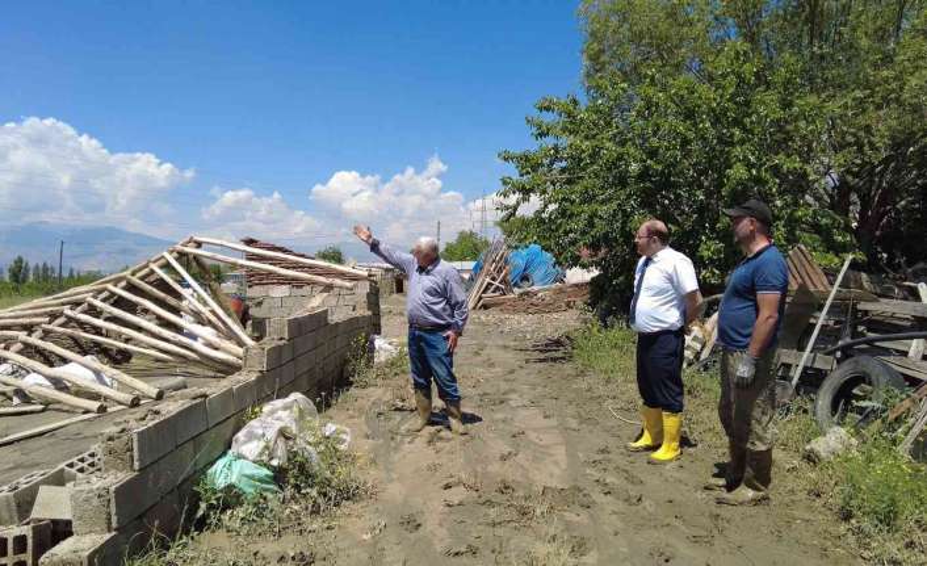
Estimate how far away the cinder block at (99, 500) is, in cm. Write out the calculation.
Endpoints: (103, 473), (103, 533)
Actual span ≈ 29.4 cm
Apparent span = 533 − 473 = 60 px
Focal length ≈ 620 px
Distance from the camera = focal length × actual span / apparent span = 620 × 29.4 / 60 = 303.8 cm
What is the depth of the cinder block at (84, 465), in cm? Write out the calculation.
Endpoints: (64, 470), (100, 458)
Actual span ≈ 23.9 cm
Apparent span = √((100 − 64)² + (470 − 458)²) = 38 px
Distance from the camera = focal length × actual span / apparent span = 620 × 23.9 / 38 = 389.9 cm
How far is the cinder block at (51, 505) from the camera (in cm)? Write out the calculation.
Endpoints: (30, 511), (72, 511)
Actual span ≈ 21.9 cm
Apparent span = 72 − 30 = 42 px
Distance from the camera = focal length × actual span / apparent span = 620 × 21.9 / 42 = 323.3 cm
